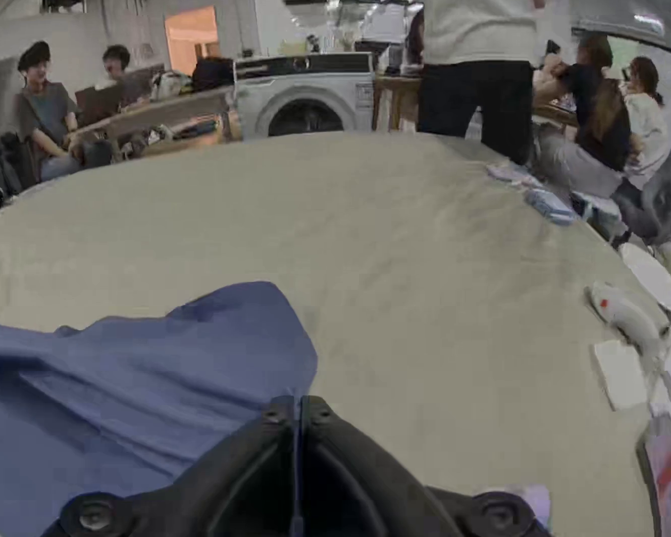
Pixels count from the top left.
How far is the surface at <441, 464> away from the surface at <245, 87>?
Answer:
That's roughly 136.1 centimetres.
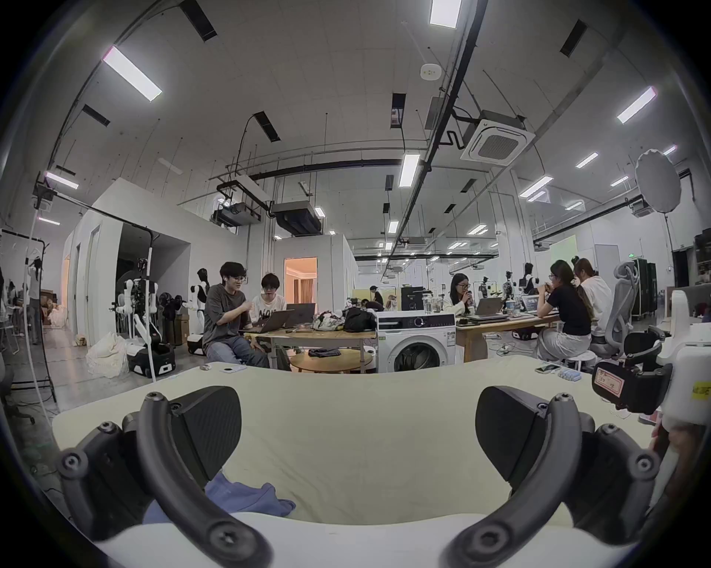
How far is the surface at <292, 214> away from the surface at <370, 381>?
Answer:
That's roughly 526.0 centimetres.
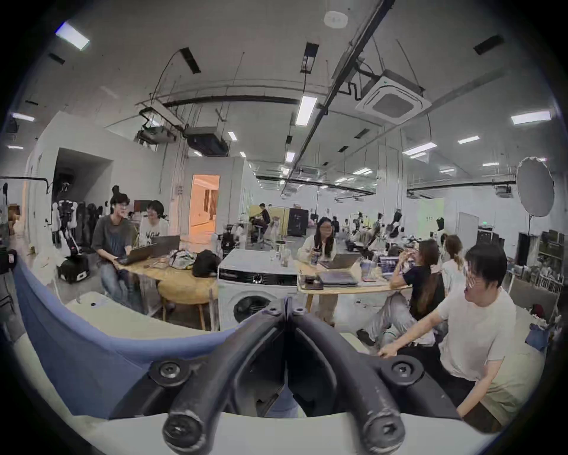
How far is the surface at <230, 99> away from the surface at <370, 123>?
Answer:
That's roughly 542.3 centimetres.
